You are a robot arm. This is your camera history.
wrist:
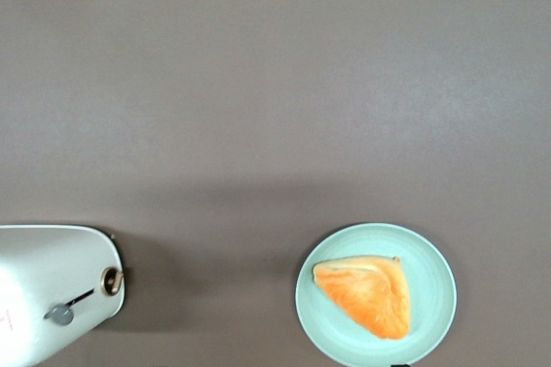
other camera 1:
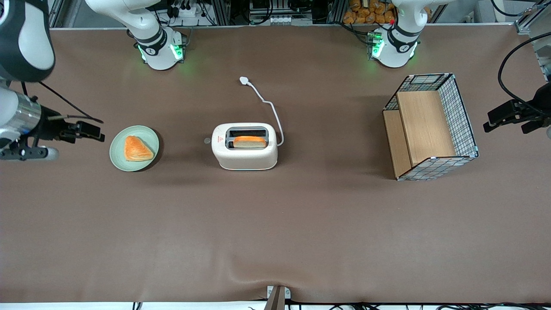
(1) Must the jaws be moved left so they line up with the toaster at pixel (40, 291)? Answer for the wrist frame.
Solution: Yep
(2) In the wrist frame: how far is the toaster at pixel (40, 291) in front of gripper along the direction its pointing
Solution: The forward distance from the fingertips along the gripper's axis to the toaster at pixel (40, 291) is 22.9 cm.
